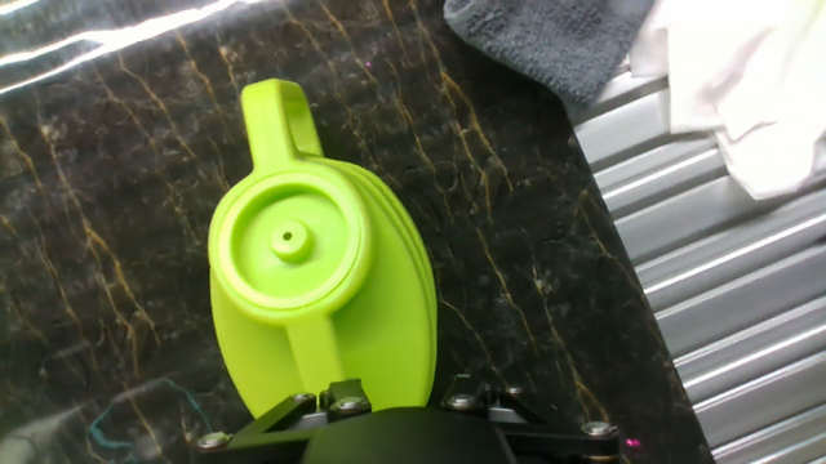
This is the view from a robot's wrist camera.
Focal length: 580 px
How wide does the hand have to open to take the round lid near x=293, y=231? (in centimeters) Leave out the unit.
7.7
